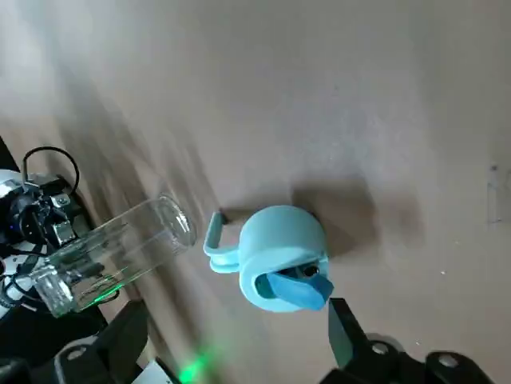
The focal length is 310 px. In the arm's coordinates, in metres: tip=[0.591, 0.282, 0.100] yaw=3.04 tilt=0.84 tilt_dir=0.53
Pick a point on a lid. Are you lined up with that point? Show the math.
Lid: pixel (281, 258)
Spot straight below the gripper: (301, 247)
Error right in the image ≈ -0.007 m
Error up in the image ≈ -0.007 m
Image right, in the arm's axes = (cos(yaw), sin(yaw)) = (cos(3.04), sin(3.04)) = (-0.995, 0.101)
Image up, in the arm's axes = (-sin(yaw), cos(yaw)) = (-0.101, -0.995)
Move = error right · image right + error up · image up = -0.007 · (-0.995, 0.101) + (-0.007) · (-0.101, -0.995) = (0.008, 0.006) m
Target = tip + move = (0.591, 0.282) + (0.008, 0.006) = (0.599, 0.288) m
Distance to move = √(0.008² + 0.006²) = 0.010 m
Lined up (within 0.02 m)? 0.010 < 0.02, so yes
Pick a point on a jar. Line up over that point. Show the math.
Jar: pixel (120, 248)
Spot straight below the gripper: (301, 247)
Error right in the image ≈ -0.198 m
Error up in the image ≈ -0.096 m
Image right, in the arm's axes = (cos(yaw), sin(yaw)) = (cos(3.04), sin(3.04)) = (-0.995, 0.101)
Image up, in the arm's axes = (-sin(yaw), cos(yaw)) = (-0.101, -0.995)
Move = error right · image right + error up · image up = -0.198 · (-0.995, 0.101) + (-0.096) · (-0.101, -0.995) = (0.207, 0.076) m
Target = tip + move = (0.591, 0.282) + (0.207, 0.076) = (0.798, 0.358) m
Distance to move = √(0.207² + 0.076²) = 0.221 m
Lined up to begin with (within 0.02 m)? 0.221 ≥ 0.02, so no
